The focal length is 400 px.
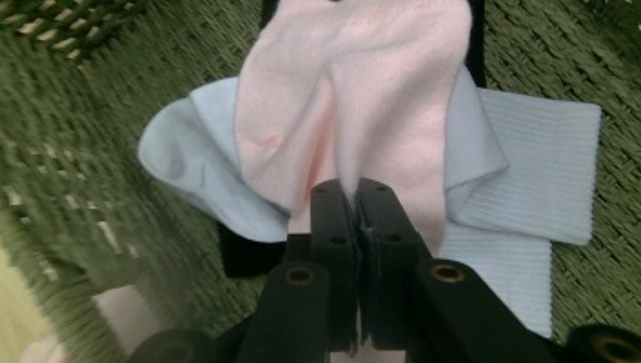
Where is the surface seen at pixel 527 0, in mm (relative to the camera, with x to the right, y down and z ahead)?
(109, -95, 210)

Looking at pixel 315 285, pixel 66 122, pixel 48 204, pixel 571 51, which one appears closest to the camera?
pixel 315 285

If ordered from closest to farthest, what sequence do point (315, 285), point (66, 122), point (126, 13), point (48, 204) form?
point (315, 285) → point (48, 204) → point (66, 122) → point (126, 13)

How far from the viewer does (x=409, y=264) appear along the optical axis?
7.9 centimetres

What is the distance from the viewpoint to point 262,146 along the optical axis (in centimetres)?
16.5

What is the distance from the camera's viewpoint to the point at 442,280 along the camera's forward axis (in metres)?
0.070

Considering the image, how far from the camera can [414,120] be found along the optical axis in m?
0.131

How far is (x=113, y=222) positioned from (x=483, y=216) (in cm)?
16.8

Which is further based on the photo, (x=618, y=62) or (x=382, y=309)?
(x=618, y=62)

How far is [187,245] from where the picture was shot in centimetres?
21.7

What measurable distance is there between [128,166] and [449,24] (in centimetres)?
17.9

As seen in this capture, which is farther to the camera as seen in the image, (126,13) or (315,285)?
(126,13)

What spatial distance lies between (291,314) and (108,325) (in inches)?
3.54

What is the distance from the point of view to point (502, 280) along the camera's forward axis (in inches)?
7.64

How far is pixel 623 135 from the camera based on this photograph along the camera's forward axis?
20.0 cm

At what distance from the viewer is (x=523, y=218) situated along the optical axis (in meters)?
0.189

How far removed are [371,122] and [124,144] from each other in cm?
17.0

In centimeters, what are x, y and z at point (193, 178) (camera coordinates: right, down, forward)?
(-6.7, -0.1, 20.5)

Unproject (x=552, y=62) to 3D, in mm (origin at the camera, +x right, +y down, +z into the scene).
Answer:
(120, -62, 207)

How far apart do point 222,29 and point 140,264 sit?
14.2 centimetres

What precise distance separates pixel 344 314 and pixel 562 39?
20.3 cm

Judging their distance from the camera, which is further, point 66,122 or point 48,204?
point 66,122

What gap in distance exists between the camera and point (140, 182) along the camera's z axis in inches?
8.52
